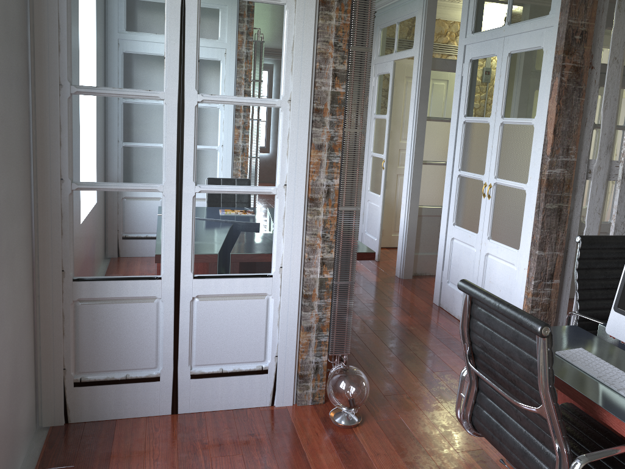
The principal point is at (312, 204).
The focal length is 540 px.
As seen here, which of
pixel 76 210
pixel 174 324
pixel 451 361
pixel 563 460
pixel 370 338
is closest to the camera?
pixel 563 460

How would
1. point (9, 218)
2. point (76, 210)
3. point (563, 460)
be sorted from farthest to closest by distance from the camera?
point (76, 210) → point (9, 218) → point (563, 460)

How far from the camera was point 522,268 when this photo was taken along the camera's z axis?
3.59 meters

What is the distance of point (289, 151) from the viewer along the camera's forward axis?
268 cm

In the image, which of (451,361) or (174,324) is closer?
(174,324)

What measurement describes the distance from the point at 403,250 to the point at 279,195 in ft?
9.58

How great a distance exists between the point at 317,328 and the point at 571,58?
1975mm

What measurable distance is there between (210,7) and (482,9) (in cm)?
247

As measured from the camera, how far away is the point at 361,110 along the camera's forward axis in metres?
2.70

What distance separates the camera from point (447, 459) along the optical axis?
8.28 ft

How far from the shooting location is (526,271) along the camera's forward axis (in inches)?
139

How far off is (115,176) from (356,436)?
1713mm

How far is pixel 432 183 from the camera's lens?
17.9 feet

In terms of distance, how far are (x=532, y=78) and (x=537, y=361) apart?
2536mm

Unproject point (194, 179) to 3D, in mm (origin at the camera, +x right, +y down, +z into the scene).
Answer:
(-568, -120, 2598)

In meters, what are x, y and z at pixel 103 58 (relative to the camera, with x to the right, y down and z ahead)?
(-0.93, -0.65, 2.41)

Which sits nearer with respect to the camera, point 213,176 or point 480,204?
point 213,176

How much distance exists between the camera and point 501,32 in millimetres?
3838

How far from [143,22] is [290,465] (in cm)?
209

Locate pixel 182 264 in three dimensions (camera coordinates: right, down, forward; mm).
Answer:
(-634, 292, 2641)

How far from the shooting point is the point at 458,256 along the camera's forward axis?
4.40 meters

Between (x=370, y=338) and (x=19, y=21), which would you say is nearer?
(x=19, y=21)

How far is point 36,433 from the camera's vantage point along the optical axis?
2555 mm
